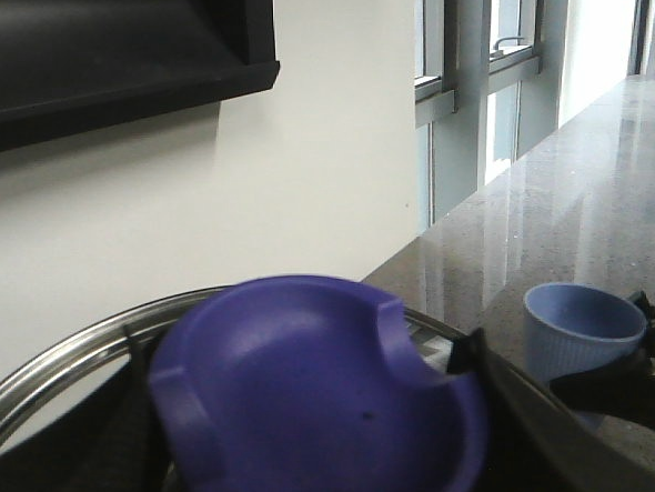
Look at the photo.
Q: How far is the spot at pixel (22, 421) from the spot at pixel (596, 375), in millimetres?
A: 408
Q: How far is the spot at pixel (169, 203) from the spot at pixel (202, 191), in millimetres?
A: 39
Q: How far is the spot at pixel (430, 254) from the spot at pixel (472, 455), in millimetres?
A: 750
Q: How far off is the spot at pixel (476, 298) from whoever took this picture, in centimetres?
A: 71.3
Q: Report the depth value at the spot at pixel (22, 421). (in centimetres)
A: 7.6
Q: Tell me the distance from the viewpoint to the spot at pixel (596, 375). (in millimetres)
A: 404
